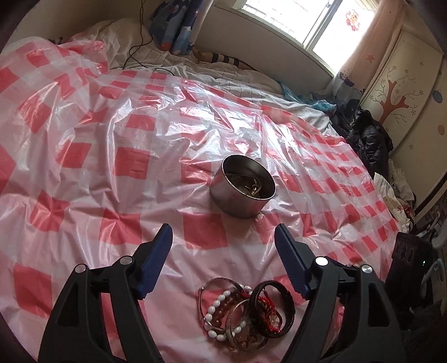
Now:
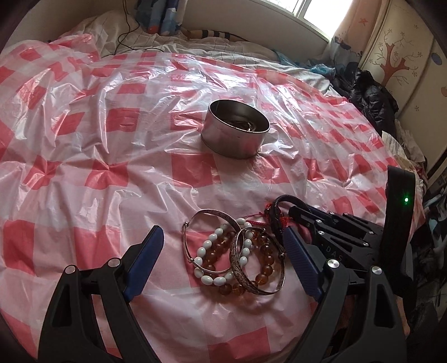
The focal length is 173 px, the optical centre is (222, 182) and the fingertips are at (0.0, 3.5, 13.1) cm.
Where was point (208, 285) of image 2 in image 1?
[214, 338]
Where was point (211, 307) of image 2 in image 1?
[218, 352]
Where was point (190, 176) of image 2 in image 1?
[201, 238]
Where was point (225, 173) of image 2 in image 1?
[231, 235]
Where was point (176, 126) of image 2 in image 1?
[187, 179]
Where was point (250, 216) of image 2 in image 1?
[253, 280]
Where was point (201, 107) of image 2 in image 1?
[209, 156]
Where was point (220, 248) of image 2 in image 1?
[226, 307]
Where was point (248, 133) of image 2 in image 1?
[256, 200]
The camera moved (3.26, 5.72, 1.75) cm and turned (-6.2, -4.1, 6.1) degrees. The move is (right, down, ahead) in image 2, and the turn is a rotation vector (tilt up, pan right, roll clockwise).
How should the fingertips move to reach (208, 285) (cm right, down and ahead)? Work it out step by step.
Same point in image 1: (214, 338)
Lens distortion: too large to triangulate
Depth by eye ≈ 12.6 cm
Right of the camera ≈ -1.1 cm
Down from the camera ≈ 8.7 cm
Offset = (right, down, depth) − fingertips = (-1.1, 8.7, 12.6) − (0.0, 3.5, 13.1) = (-1.1, 5.2, -0.5) cm
If I closed now, would that point be between the fingertips? no
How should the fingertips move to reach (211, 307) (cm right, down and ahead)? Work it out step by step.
Same point in image 1: (218, 352)
Lens distortion: too large to triangulate
Depth by eye ≈ 11.3 cm
Right of the camera ≈ -0.8 cm
Down from the camera ≈ 10.2 cm
Offset = (right, down, depth) − fingertips = (-0.8, 10.2, 11.3) − (0.0, 3.5, 13.1) = (-0.8, 6.7, -1.8) cm
If I closed now, would that point be between the fingertips? no
